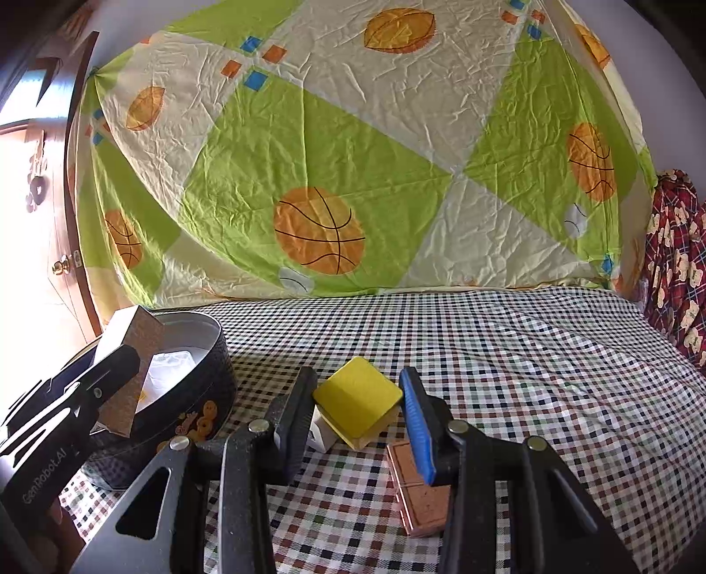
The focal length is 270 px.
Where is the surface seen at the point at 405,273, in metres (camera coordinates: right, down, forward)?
(0.087, -0.053, 0.469)

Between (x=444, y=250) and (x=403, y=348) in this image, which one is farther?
(x=444, y=250)

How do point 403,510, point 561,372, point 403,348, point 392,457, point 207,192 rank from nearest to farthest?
point 403,510
point 392,457
point 561,372
point 403,348
point 207,192

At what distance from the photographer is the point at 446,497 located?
0.128 metres

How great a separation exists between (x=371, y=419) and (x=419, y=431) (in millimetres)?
25

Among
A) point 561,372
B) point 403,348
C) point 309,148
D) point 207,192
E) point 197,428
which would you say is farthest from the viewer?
point 207,192

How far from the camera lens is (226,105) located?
360 millimetres

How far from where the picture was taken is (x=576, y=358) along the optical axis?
0.245m

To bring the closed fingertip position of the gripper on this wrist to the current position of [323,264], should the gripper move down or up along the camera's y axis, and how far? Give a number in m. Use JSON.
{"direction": "up", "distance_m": 0.106}

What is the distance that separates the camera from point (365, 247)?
0.452 metres

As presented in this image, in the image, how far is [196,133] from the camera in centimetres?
38.1

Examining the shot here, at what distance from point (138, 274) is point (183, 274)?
0.482 ft

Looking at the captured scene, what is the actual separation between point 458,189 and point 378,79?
233 millimetres

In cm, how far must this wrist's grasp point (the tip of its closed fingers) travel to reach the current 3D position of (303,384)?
3.4

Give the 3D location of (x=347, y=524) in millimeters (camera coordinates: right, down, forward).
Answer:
(-5, 141, 132)

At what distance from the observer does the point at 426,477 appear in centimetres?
6.6

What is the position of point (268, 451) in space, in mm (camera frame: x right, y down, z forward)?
(-26, 44, 70)

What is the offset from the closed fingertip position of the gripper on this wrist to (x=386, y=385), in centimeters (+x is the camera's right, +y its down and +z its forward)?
(1.2, -0.2, -1.9)

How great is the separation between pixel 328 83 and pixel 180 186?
34.7cm

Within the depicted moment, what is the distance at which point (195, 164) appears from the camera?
1.337ft

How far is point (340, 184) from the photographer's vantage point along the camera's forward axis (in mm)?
411

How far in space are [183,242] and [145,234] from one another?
0.395ft

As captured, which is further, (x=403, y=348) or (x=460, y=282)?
(x=460, y=282)

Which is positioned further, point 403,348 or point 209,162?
point 209,162

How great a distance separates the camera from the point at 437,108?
34.4 cm

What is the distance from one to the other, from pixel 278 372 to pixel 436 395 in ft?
0.592

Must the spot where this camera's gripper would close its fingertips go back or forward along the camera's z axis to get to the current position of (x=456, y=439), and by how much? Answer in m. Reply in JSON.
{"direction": "back", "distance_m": 0.059}
